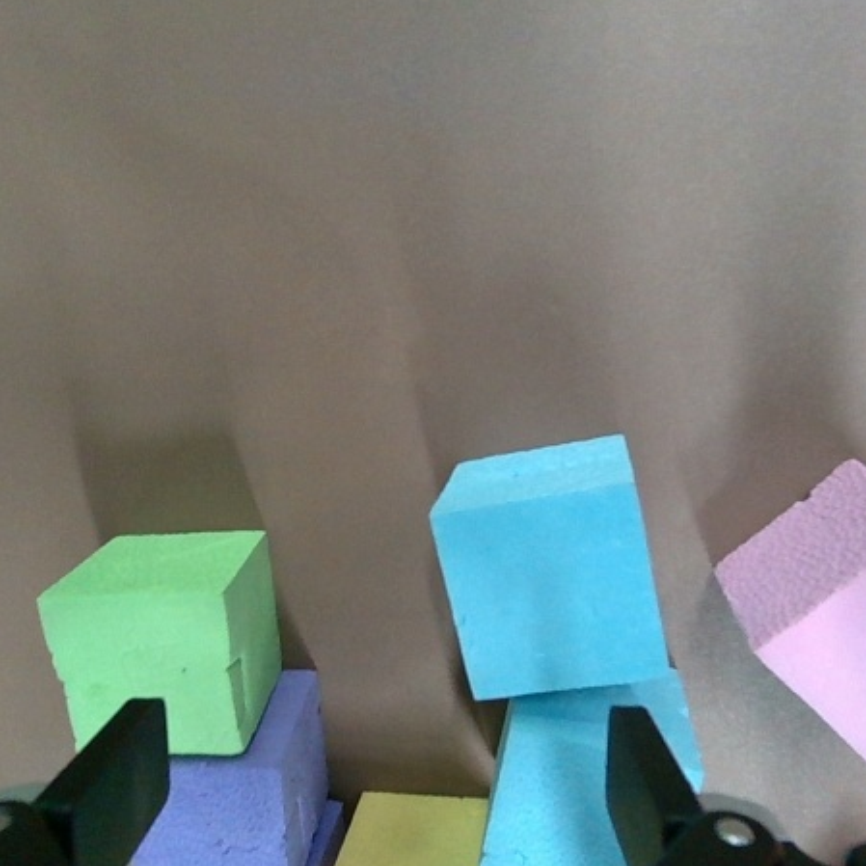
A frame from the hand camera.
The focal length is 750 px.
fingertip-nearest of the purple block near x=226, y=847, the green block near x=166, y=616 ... the green block
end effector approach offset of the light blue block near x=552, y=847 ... 6.5 centimetres
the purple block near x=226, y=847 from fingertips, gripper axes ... left 6.2 centimetres, then down 7.9 centimetres, then forward 8.6 centimetres
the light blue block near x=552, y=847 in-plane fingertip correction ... right 4.7 centimetres, then down 6.6 centimetres
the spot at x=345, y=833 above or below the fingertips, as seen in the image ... below
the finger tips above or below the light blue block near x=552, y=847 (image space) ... above
